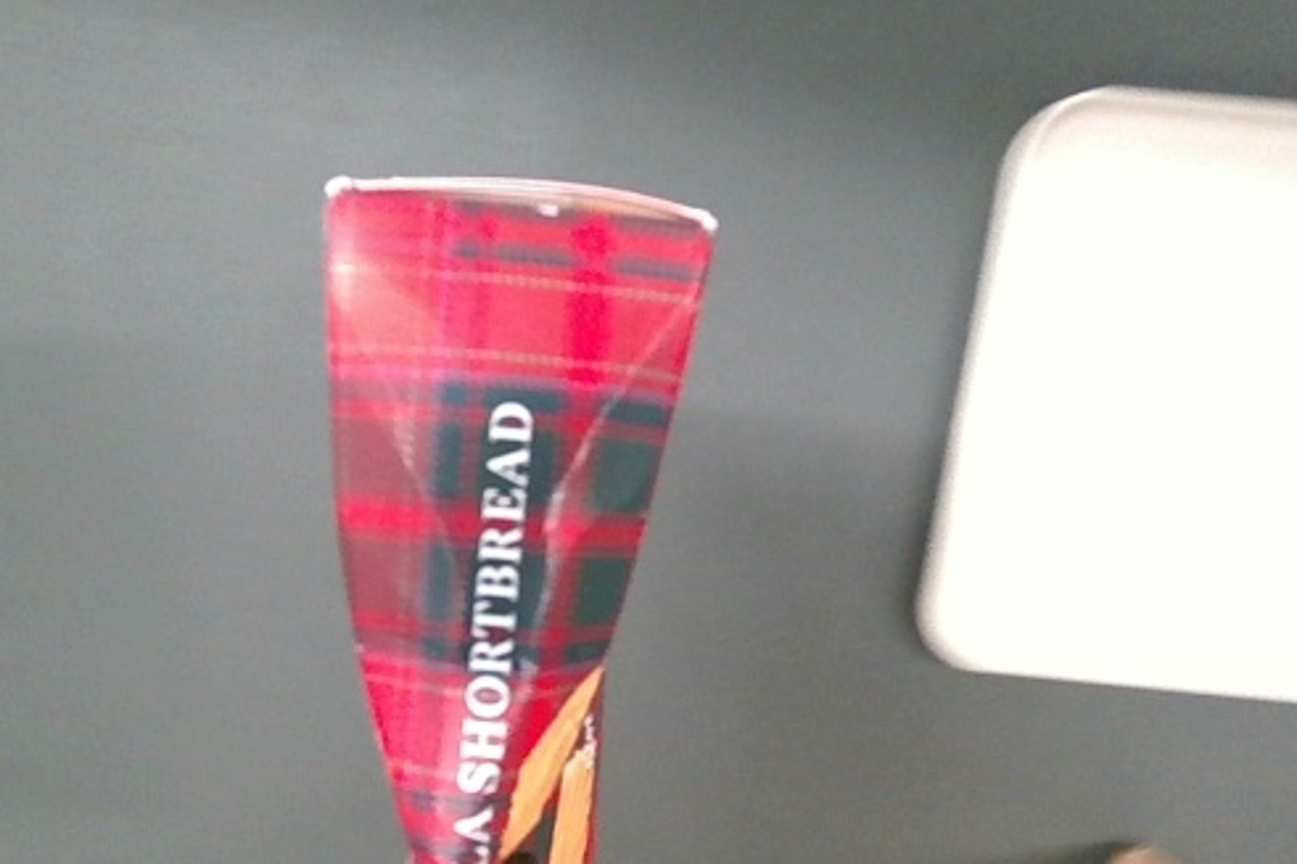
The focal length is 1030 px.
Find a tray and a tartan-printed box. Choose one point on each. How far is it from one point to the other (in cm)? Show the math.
Tray: pixel (1176, 400), depth ≈ 47.3 cm
Tartan-printed box: pixel (511, 490), depth ≈ 10.5 cm
Difference across the image ≈ 30.4 cm
Depth difference = 47.3 - 10.5 = 36.8 cm
Straight-line distance = √(difference across the image² + depth difference²) = √(30.4² + 36.8²) = 47.7 cm
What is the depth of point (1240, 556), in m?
0.49
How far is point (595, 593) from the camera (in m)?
0.11
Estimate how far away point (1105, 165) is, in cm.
44.8
